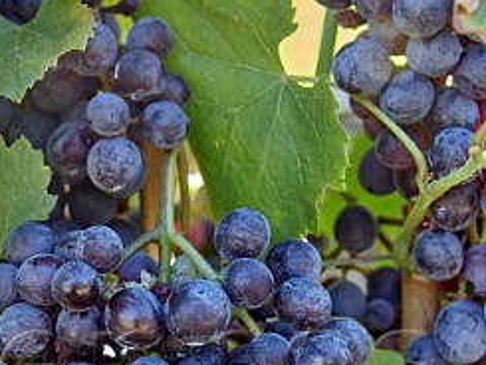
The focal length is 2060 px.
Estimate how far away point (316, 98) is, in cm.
68.4
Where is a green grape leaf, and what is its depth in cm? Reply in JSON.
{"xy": [250, 100], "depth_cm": 69.9}
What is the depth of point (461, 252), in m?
0.68
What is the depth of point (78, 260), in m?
0.62
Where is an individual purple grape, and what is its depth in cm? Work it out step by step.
Location: (197, 312)
Endpoints: (183, 342), (213, 282)
Span in the image = sqrt((213 - 183)^2 + (342 - 282)^2) = 67 px
Actual span ≈ 1.9 cm
Distance = focal length * actual span / span in the image = 2060 * 1.9 / 67 = 58.4 cm
